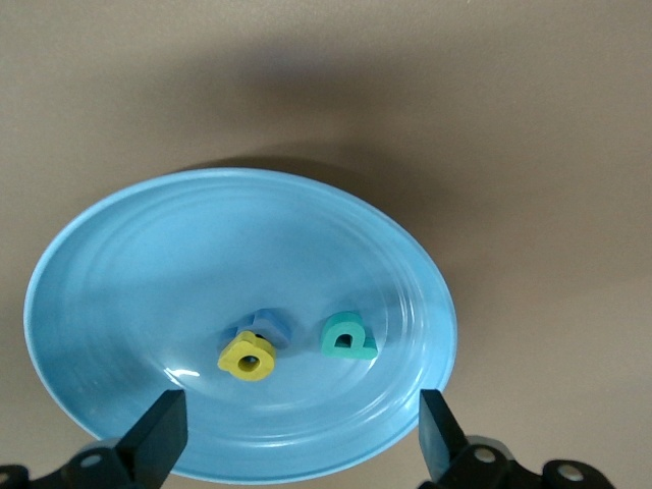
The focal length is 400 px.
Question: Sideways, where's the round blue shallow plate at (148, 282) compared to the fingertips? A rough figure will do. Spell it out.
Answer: eight centimetres to the left

